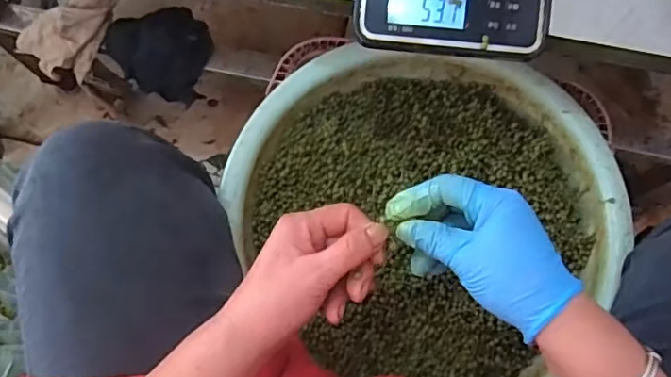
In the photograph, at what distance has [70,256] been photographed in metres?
0.392

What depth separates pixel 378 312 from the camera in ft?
1.781

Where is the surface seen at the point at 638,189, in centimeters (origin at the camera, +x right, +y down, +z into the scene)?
(41.6, 0.1, 76.4)

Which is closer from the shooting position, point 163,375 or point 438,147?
point 163,375

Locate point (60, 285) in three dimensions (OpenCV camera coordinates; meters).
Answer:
(-0.182, 0.063, 0.390)

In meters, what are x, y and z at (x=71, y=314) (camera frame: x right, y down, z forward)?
(-0.173, 0.082, 0.386)

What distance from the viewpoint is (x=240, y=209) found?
1.812ft

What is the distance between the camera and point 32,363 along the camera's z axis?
389mm

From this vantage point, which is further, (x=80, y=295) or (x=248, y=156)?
(x=248, y=156)

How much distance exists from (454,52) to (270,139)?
0.701 ft

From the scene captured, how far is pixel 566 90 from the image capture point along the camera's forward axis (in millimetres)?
573

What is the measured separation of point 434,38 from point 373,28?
0.049 metres

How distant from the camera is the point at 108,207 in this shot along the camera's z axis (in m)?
0.396

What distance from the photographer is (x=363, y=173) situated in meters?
0.577

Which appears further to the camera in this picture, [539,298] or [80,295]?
[80,295]

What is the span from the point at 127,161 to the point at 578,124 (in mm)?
421

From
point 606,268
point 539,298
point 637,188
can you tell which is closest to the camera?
point 539,298

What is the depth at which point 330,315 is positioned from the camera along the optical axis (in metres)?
0.377

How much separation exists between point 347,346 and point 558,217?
242 mm

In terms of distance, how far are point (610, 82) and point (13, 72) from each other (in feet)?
3.238

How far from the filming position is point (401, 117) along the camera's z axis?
0.609 metres

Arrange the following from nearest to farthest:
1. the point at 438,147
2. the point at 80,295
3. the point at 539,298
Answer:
1. the point at 539,298
2. the point at 80,295
3. the point at 438,147

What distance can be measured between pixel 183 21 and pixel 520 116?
420mm
